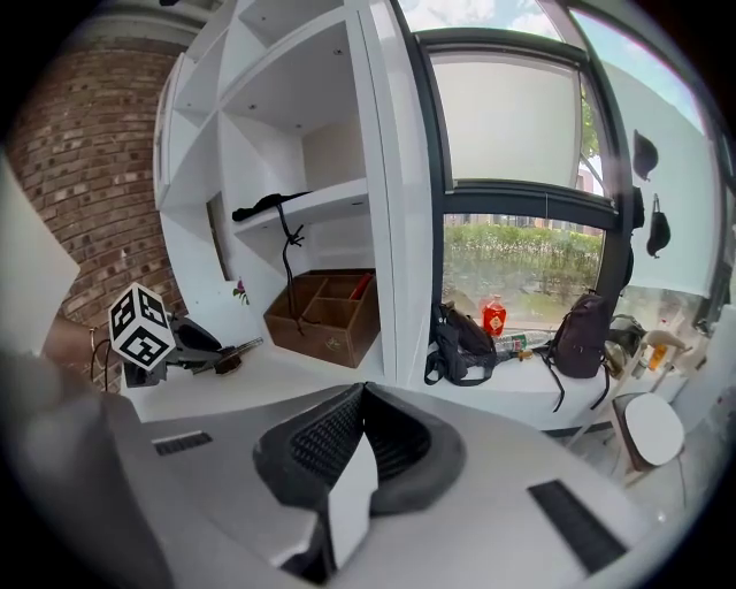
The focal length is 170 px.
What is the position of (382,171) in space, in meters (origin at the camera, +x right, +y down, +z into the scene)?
(0.013, -0.111, 0.134)

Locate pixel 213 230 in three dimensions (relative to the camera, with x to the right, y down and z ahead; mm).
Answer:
(-785, -340, 678)

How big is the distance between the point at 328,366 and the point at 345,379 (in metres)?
0.041

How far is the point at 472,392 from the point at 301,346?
0.641 metres

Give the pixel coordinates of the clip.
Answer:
[239,346]

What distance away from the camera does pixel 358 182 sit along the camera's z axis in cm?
14.4

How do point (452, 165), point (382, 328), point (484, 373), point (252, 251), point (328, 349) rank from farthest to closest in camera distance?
1. point (484, 373)
2. point (452, 165)
3. point (252, 251)
4. point (328, 349)
5. point (382, 328)

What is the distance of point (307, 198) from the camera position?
16.9 cm

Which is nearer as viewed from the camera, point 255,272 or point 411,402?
point 411,402

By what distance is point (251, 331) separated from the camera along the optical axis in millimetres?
390

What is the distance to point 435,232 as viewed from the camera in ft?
2.049

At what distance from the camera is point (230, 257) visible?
739 mm

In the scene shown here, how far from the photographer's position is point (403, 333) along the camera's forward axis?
19.1cm

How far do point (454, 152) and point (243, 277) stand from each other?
32.77 inches

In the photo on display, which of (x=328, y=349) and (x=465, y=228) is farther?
(x=465, y=228)

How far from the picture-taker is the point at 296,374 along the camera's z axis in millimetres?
258

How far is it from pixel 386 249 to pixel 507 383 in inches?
29.35

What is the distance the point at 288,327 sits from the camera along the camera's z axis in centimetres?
27.9
